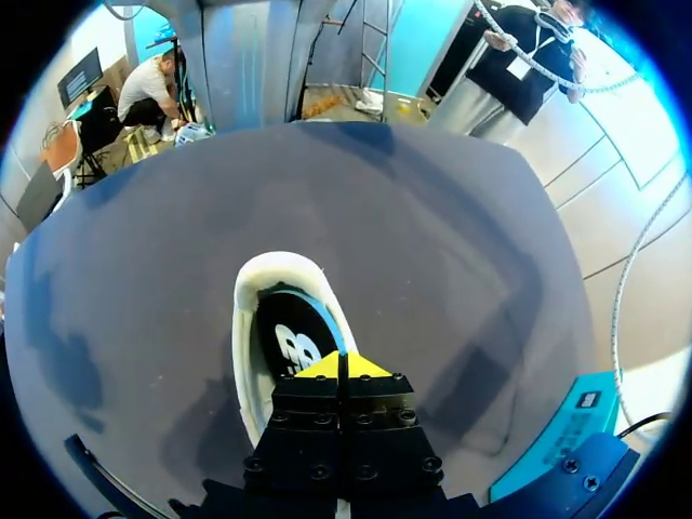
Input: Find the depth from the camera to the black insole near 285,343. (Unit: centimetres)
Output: 12.5
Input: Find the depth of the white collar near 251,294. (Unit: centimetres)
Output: 10.9
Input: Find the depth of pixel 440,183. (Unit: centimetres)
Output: 32.3
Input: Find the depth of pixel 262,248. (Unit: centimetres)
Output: 22.4
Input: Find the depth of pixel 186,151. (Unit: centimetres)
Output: 24.6
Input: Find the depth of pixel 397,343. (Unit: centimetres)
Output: 22.0
